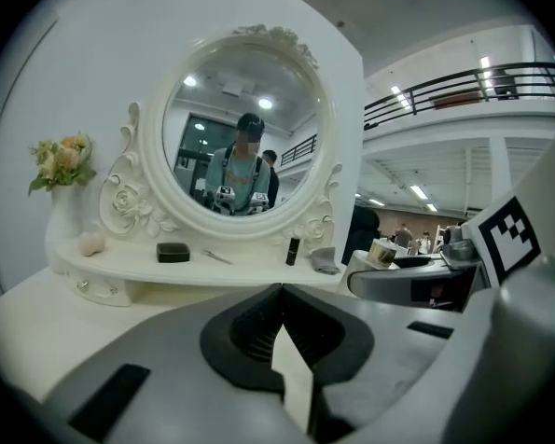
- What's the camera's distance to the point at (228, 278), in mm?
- About 244mm.
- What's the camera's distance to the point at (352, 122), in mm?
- About 455mm.
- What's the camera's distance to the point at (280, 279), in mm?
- About 286mm.
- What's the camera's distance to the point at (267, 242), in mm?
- About 372mm.
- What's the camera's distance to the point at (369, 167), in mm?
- About 2877mm.
